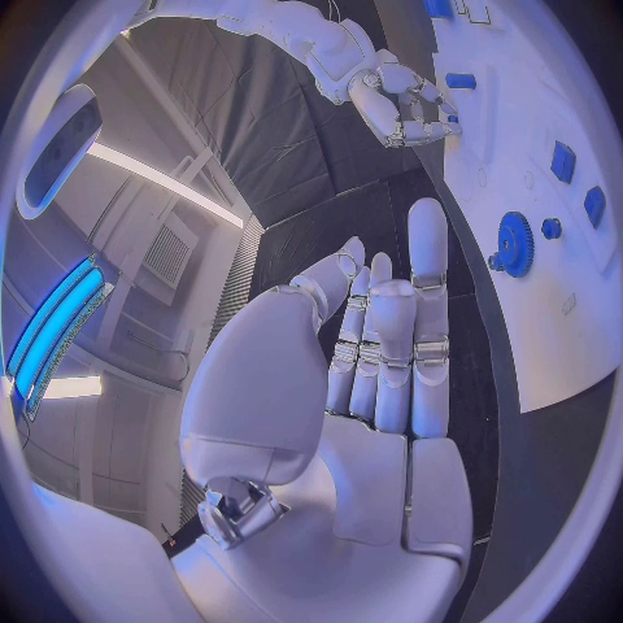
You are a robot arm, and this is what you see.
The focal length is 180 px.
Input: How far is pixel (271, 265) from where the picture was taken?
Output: Roughly 1.3 m.
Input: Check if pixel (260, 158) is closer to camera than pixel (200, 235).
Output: Yep.
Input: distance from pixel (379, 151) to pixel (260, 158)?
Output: Roughly 0.8 m.
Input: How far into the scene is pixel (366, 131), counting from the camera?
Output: Roughly 0.8 m.
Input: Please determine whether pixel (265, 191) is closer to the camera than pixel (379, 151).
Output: Nope.
